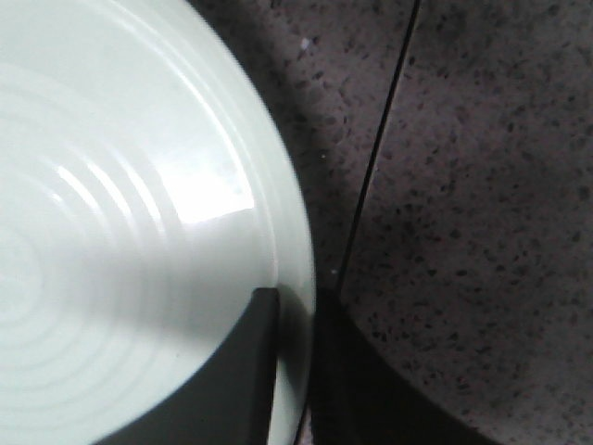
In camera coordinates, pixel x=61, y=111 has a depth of 11.9 centimeters.
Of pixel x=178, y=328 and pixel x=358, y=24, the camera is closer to pixel x=178, y=328.
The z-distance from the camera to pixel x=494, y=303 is 12.7 centimeters.
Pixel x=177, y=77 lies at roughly 11.4 centimeters from the camera.
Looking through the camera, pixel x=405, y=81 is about 11.8 centimeters away.
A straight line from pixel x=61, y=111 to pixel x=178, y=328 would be 6.7 centimeters long.
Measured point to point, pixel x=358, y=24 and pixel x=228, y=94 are 3.7 centimeters apart.
